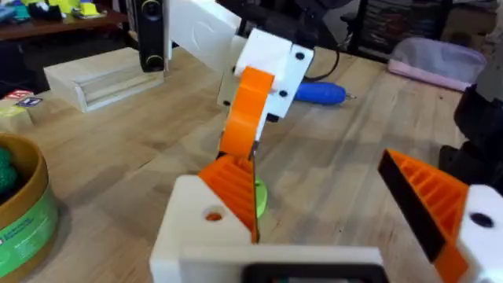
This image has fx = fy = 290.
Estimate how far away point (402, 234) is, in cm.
36.4
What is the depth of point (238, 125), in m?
0.167
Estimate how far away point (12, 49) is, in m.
1.239
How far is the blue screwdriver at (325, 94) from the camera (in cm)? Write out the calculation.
Physical size ≈ 4.6 cm
Opposite edges: (324, 104), (327, 83)
Apparent size = sqrt((327 - 324)^2 + (104 - 83)^2) = 21 px
Depth = focal length * physical size / apparent size = 290 * 4.6 / 21 = 63.5 cm
